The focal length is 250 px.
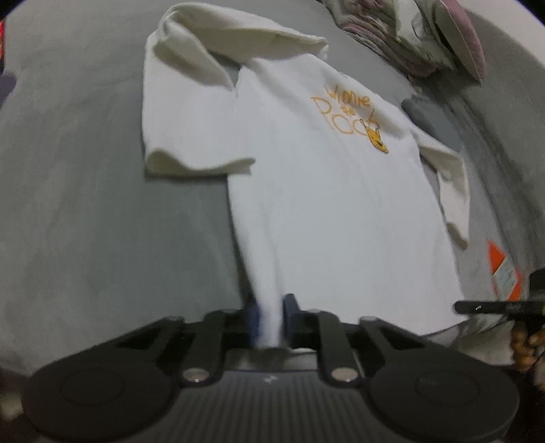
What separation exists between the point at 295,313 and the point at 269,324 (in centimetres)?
3.6

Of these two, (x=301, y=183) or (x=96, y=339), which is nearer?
(x=96, y=339)

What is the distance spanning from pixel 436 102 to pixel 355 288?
1124mm

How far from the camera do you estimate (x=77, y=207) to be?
0.129 metres

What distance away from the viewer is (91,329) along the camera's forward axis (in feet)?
0.362

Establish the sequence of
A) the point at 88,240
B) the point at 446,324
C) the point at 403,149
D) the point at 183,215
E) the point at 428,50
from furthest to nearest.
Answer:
the point at 428,50
the point at 403,149
the point at 446,324
the point at 183,215
the point at 88,240

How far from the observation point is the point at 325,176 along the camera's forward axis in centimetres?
24.0

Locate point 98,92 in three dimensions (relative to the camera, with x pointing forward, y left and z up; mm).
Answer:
(162, 153, 133)

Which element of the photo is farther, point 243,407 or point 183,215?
point 183,215

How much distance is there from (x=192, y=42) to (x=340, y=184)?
0.714ft

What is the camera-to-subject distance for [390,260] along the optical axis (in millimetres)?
238

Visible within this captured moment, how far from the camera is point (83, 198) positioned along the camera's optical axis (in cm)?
13.2

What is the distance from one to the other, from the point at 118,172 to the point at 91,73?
0.137 metres

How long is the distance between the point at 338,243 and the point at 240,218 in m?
0.088

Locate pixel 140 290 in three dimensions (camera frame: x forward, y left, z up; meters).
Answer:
(0.133, 0.074, -0.027)

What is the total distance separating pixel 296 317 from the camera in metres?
0.109

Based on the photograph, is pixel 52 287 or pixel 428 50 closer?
pixel 52 287

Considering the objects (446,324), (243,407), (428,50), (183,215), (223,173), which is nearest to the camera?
(243,407)

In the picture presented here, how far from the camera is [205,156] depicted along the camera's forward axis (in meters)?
0.174

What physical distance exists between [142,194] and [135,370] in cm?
12.8

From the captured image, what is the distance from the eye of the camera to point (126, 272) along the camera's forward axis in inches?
5.20

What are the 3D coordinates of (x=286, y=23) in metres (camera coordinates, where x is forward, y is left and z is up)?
(0.448, -0.039, 0.522)

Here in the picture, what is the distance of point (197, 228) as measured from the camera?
0.165 meters
